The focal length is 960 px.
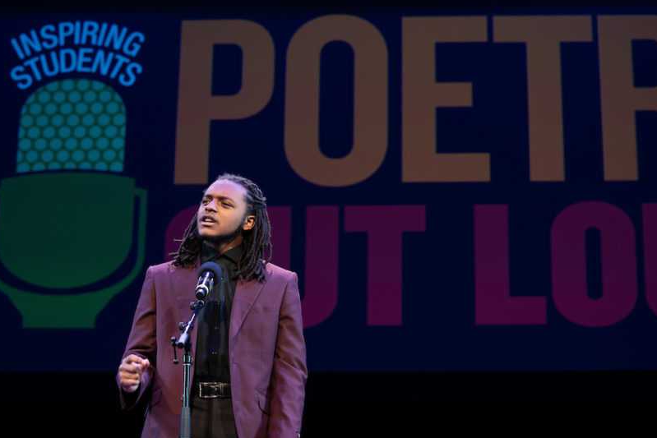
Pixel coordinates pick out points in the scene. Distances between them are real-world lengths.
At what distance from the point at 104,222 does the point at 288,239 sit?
822mm

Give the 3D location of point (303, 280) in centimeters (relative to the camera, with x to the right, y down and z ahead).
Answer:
(-11, 27, 418)

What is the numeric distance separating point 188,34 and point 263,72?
0.40m

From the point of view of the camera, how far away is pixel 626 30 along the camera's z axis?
4.34 metres

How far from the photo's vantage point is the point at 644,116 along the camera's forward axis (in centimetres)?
425

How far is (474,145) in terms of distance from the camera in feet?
13.9

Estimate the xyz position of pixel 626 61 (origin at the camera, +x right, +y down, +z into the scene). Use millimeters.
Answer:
(1344, -713, 4310)

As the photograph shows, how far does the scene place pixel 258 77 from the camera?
4385 millimetres

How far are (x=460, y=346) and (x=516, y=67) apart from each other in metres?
1.29

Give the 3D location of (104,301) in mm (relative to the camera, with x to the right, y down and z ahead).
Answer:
(-983, 365, 4220)

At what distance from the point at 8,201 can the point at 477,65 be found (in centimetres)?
220

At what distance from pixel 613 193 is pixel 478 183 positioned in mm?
587

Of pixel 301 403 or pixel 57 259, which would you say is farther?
pixel 57 259

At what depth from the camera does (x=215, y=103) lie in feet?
14.3

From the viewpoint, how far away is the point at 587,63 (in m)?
4.32

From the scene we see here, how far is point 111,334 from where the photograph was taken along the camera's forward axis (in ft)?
13.7

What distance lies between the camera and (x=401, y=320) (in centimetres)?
413

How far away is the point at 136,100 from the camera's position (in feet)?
14.4

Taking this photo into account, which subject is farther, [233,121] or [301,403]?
[233,121]

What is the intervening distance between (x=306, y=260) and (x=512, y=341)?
0.95 m

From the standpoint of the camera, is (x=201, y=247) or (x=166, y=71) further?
(x=166, y=71)
